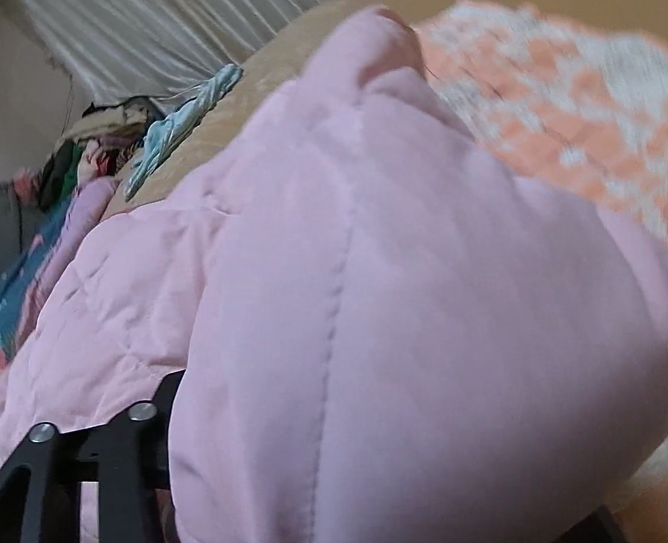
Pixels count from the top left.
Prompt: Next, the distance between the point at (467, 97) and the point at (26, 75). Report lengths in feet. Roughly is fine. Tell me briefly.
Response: Roughly 11ft.

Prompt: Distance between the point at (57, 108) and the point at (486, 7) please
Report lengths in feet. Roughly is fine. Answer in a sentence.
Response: They're about 10ft apart.

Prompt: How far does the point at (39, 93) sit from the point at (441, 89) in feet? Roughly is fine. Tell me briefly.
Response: Looks like 10ft.

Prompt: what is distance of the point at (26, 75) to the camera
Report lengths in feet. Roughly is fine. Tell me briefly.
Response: Roughly 5ft.

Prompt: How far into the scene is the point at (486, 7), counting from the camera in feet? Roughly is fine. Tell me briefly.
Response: Looks like 1ft.

